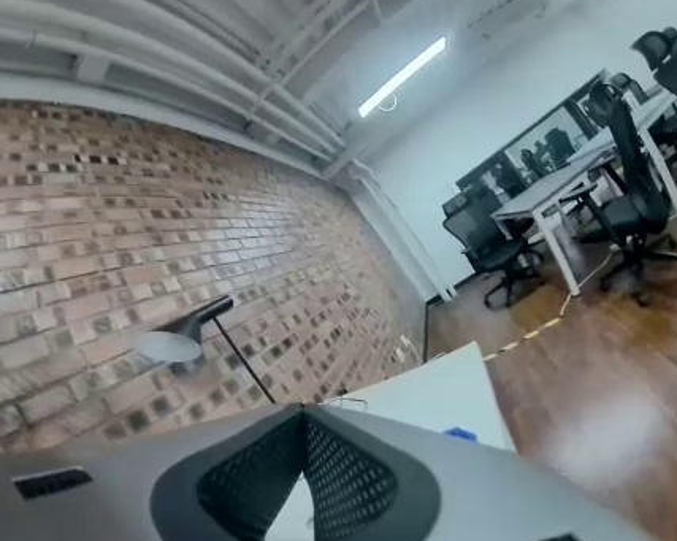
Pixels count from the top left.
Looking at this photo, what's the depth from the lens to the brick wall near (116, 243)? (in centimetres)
Close to 53.5 centimetres.
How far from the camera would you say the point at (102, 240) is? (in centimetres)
Roughly 49.7 centimetres from the viewpoint.
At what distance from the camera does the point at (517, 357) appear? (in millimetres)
Its depth is about 1434 millimetres.
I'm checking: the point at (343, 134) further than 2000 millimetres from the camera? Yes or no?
yes
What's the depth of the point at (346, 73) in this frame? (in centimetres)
217.0 centimetres or so.
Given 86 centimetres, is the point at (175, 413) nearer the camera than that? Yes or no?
yes
